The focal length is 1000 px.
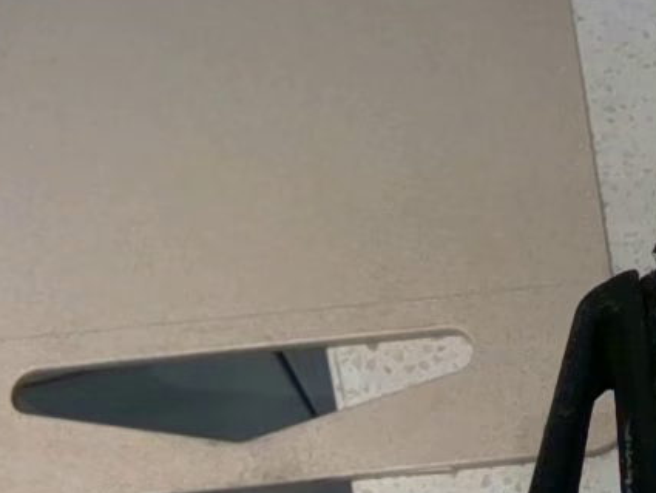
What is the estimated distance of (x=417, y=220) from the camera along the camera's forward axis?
12.84 inches

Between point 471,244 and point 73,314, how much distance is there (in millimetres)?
126

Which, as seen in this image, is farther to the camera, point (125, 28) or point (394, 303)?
point (125, 28)

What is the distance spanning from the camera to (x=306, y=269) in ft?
1.067

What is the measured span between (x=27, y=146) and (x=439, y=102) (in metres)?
0.141

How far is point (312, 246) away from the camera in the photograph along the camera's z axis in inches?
12.96

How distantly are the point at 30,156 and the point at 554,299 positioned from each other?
186 millimetres

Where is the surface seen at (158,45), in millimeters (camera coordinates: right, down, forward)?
(-57, -70, 385)

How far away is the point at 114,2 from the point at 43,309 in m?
0.126

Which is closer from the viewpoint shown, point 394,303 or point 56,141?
point 394,303

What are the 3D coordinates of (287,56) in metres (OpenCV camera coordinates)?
(-0.012, -0.066, 0.370)

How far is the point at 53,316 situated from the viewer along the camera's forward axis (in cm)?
33.8

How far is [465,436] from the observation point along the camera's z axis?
0.294m

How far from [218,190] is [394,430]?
0.332 feet

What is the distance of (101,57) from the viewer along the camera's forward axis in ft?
1.274

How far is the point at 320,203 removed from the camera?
336 mm

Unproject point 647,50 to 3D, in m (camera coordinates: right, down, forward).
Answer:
(0.119, -0.074, 0.364)

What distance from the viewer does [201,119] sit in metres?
0.363

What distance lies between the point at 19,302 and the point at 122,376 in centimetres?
3.9

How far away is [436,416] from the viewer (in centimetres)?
30.0
